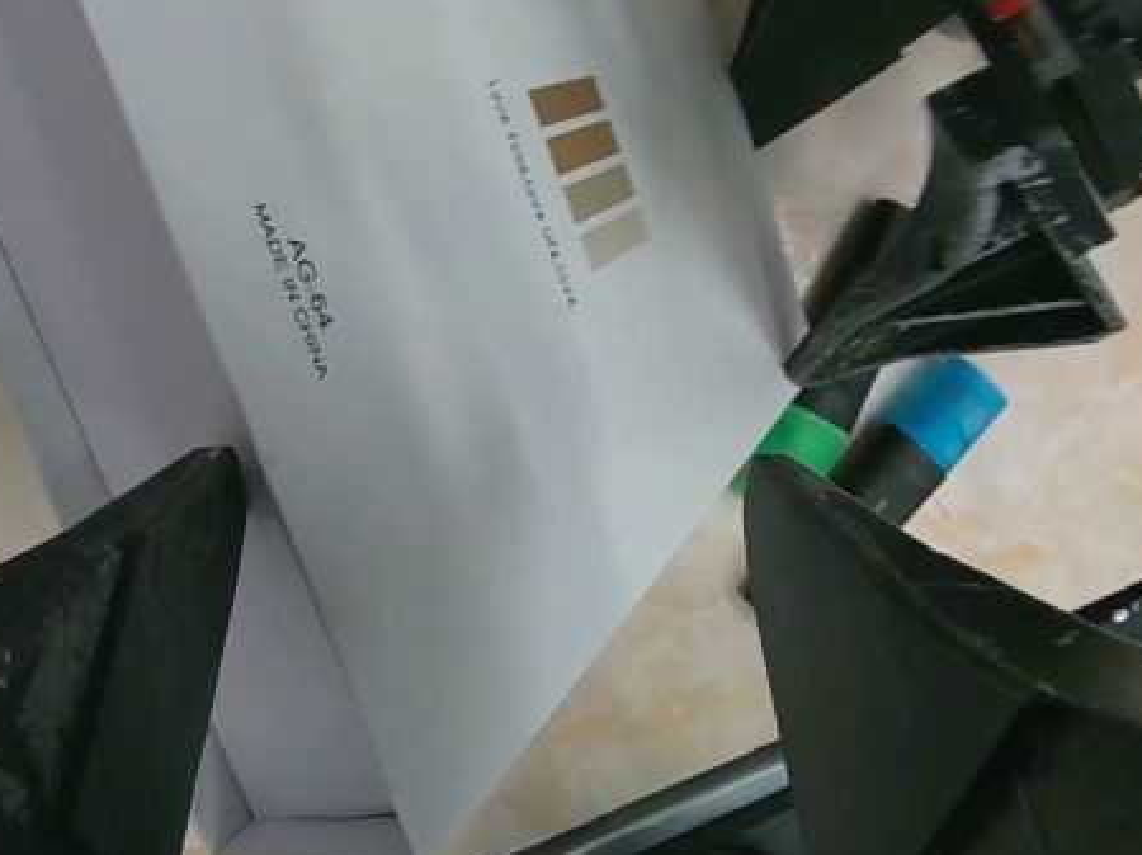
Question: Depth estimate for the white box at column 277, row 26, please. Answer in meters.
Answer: 0.159 m

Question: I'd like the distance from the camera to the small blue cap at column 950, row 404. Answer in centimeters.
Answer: 35.0 cm

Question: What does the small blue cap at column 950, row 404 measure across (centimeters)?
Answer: 3.2 cm

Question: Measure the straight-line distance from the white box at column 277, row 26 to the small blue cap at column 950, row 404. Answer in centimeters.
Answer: 26.9 cm

